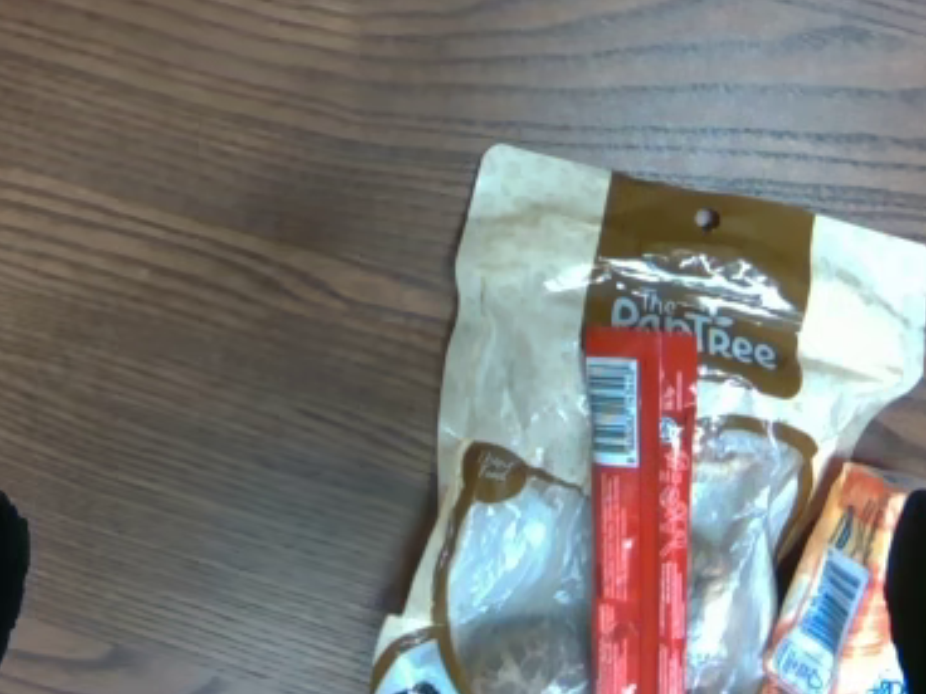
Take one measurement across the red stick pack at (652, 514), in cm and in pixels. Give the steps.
Real size ≈ 2.8 cm
Edges: (595, 514), (688, 514)
Size in the image = 688 − 595 = 93 px
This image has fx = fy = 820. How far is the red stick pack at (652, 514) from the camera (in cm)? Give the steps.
Distance = focal length × real size / size in the image = 820 × 2.8 / 93 = 24.7 cm
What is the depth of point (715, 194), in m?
0.28
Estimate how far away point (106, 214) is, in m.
0.29
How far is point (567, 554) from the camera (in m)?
0.27
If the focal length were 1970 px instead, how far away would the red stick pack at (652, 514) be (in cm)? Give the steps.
Distance = focal length × real size / size in the image = 1970 × 2.8 / 93 = 59.3 cm
